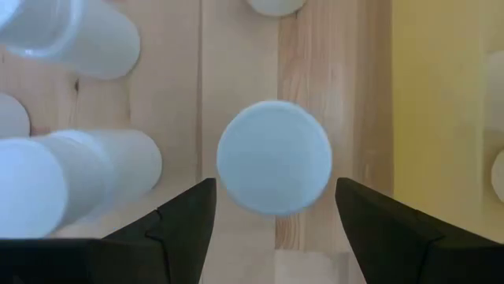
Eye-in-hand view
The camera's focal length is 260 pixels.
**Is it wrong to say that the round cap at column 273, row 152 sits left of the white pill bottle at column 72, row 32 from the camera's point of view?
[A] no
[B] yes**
[B]

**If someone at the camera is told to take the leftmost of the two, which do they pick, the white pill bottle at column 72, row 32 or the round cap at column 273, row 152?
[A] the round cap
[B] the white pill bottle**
[B]

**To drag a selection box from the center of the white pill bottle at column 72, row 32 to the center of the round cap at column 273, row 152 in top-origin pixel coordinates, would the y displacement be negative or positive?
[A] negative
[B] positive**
[B]

